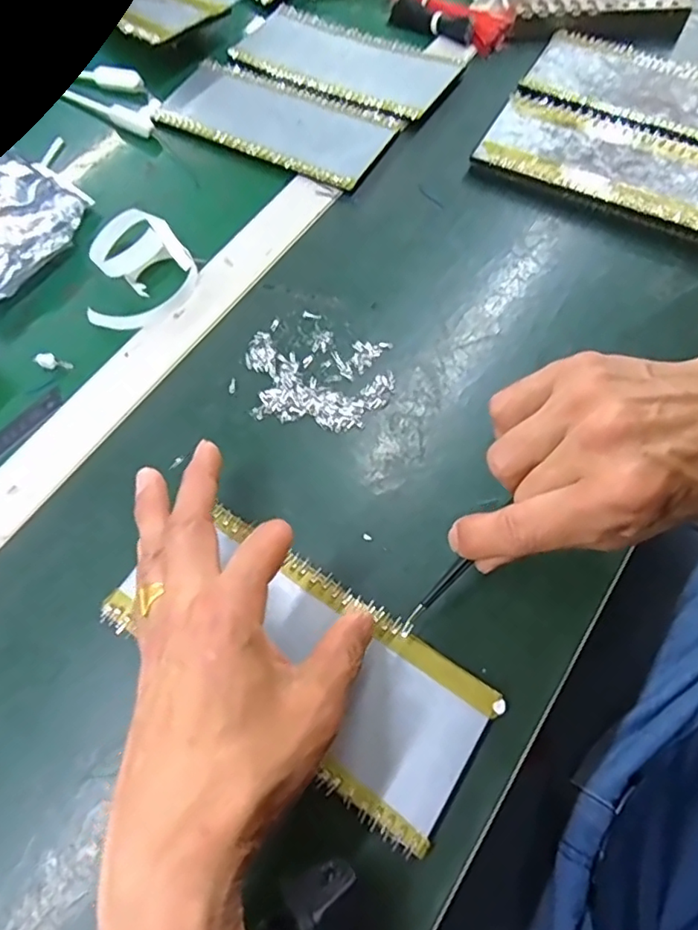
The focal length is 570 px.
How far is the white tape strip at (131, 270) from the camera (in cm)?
39.9
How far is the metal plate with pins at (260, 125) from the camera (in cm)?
47.0
